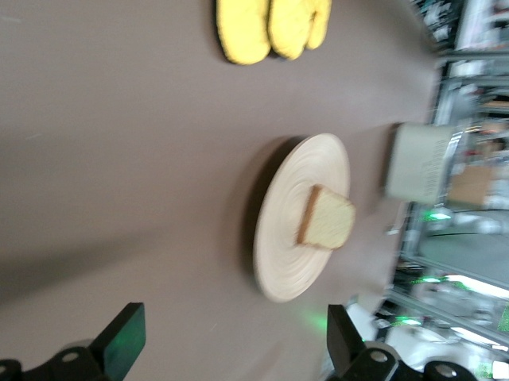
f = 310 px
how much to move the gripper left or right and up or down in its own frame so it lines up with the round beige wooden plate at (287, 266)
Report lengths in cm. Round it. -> 6 cm to the right, then 10 cm down.
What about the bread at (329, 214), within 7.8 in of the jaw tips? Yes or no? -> No.
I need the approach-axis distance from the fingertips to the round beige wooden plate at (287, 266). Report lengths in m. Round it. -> 0.37 m.
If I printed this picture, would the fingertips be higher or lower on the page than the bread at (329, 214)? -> Lower.
